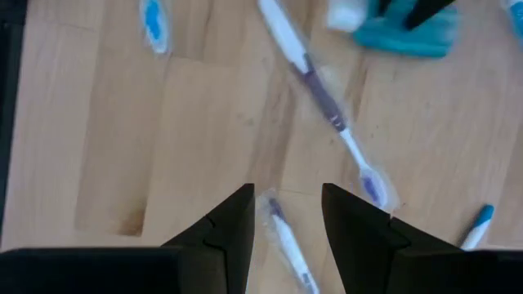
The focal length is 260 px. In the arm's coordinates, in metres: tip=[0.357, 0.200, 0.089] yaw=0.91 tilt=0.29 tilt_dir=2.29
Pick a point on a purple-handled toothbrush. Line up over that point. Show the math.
Purple-handled toothbrush: pixel (374, 183)
Spot straight below the gripper: (270, 165)
Offset right in the image ~ 0.081 m
Offset up in the image ~ -0.015 m
Image right, in the arm's axes = (cos(yaw), sin(yaw)) = (cos(0.91), sin(0.91)) = (0.614, 0.790)
Image up, in the arm's axes = (-sin(yaw), cos(yaw)) = (-0.790, 0.614)
Move = offset right * image right + offset up * image up = 0.081 * (0.614, 0.790) + (-0.015) * (-0.790, 0.614) = (0.062, 0.055) m
Goal = tip + move = (0.357, 0.200) + (0.062, 0.055) = (0.419, 0.255) m
Length of the move = sqrt(0.062**2 + 0.055**2) = 0.083 m
Already lined up (within 0.02 m)? 0.083 >= 0.02, so no
